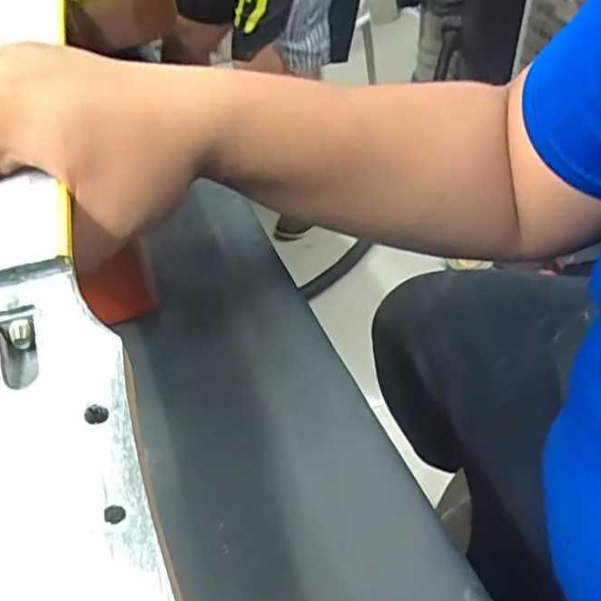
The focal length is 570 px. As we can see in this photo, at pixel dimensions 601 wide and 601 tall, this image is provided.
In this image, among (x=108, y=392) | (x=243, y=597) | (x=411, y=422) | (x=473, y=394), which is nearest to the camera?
(x=108, y=392)

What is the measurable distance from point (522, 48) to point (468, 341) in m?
1.159

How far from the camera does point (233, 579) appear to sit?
225 mm

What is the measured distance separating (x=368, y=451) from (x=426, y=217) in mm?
168

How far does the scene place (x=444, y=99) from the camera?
0.378 meters

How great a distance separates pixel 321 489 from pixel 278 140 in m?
0.183

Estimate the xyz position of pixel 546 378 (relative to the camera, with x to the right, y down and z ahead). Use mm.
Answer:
(240, 79, 552)

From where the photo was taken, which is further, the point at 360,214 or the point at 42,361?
the point at 360,214

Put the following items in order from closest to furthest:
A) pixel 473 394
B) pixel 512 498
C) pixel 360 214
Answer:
pixel 360 214 < pixel 512 498 < pixel 473 394

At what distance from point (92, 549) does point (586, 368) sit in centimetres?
32.6

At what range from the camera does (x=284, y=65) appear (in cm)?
134.7

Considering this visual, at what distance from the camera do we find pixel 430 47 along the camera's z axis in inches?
86.90

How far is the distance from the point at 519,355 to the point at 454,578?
392 millimetres

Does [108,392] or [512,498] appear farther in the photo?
[512,498]

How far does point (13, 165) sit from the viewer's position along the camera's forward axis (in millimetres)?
249

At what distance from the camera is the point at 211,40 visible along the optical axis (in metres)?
1.335

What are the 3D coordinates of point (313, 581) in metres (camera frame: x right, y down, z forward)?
(0.005, 0.119, 0.225)

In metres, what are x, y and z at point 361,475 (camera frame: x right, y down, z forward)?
(0.029, 0.084, 0.260)

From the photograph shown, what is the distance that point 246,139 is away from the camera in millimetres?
306

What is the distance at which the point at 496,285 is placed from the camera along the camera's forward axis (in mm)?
625

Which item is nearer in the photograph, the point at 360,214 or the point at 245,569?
the point at 245,569

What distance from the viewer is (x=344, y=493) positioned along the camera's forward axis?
25.5 centimetres

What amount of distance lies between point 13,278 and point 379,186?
21.6 centimetres
